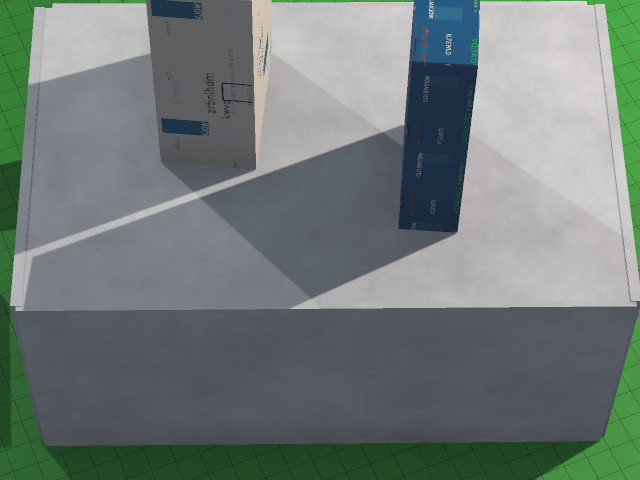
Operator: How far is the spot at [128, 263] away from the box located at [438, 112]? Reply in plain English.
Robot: About 0.22 m.
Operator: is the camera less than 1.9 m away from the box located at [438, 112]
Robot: yes
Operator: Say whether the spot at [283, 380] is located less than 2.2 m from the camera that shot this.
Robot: yes
